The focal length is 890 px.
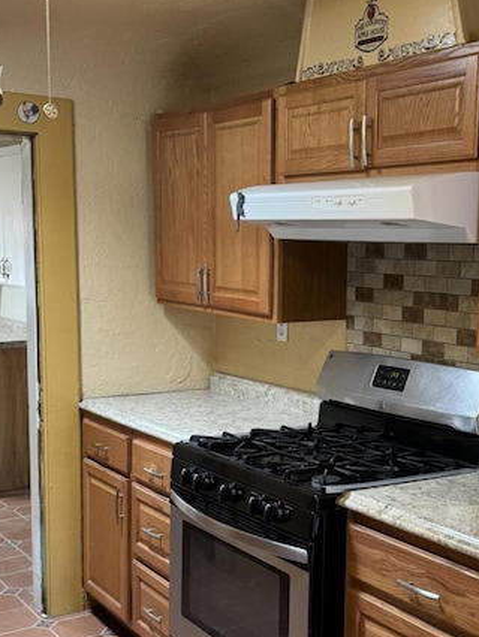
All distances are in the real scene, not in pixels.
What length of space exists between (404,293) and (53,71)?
65.5 inches

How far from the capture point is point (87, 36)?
3.51m

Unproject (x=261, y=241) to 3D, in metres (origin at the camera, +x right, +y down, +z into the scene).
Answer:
(0.08, -0.27, 3.10)

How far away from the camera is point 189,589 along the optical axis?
2.78 meters

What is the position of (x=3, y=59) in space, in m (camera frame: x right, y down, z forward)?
(-0.89, -0.98, 3.47)

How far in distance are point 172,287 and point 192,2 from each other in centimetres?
114

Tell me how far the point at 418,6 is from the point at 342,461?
1.28 metres

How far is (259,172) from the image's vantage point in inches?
121

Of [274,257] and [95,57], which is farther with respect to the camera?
[95,57]

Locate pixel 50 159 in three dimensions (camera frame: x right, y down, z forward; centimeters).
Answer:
(-74, -62, 356)

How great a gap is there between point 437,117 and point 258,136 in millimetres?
845

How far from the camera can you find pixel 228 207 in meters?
3.26

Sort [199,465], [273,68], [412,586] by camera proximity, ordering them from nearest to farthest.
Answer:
[412,586], [199,465], [273,68]

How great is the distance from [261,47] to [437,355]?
1481 mm

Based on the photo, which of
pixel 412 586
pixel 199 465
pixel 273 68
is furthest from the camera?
pixel 273 68

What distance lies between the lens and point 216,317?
13.2 feet

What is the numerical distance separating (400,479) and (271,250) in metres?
1.04

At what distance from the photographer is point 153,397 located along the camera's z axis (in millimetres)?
3800

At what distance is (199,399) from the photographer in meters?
3.76

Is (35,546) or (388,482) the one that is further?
(35,546)

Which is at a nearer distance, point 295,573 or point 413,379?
point 295,573

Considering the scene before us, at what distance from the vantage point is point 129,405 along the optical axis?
11.7 ft

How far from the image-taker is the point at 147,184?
3808mm
